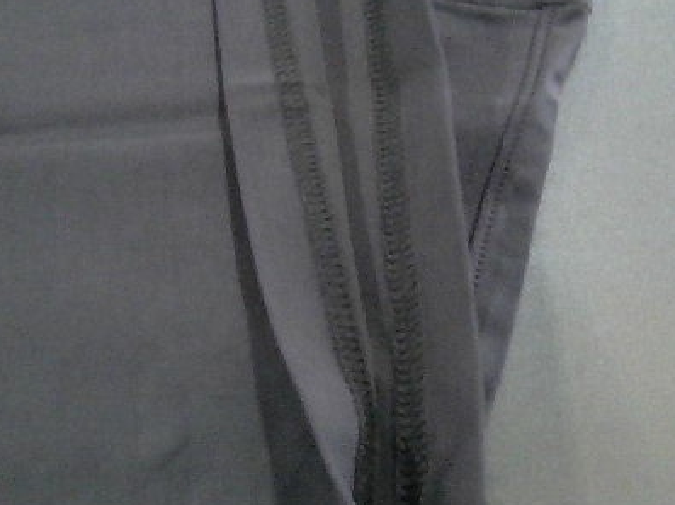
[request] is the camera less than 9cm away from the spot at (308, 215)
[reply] no
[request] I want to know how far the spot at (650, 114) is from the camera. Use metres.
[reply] It's roughly 0.224m from the lens.
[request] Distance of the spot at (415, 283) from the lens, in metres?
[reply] Roughly 0.194m.
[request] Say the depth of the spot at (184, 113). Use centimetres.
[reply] That's 21.3cm.
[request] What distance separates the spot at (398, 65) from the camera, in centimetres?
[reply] It's 22.0cm away.
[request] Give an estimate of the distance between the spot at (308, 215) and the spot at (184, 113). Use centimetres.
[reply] It comes to 4.5cm.
